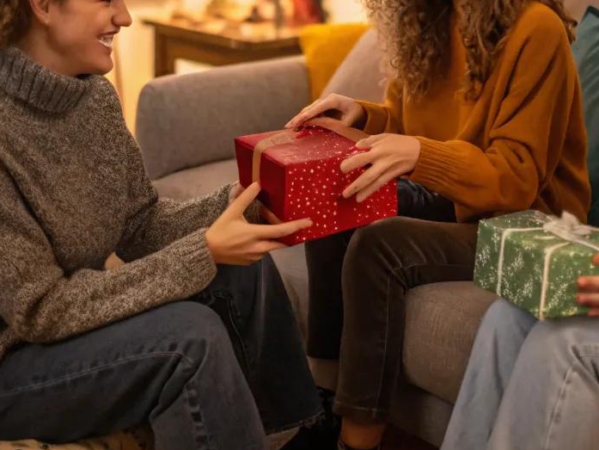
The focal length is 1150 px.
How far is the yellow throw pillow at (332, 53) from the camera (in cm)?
317.2
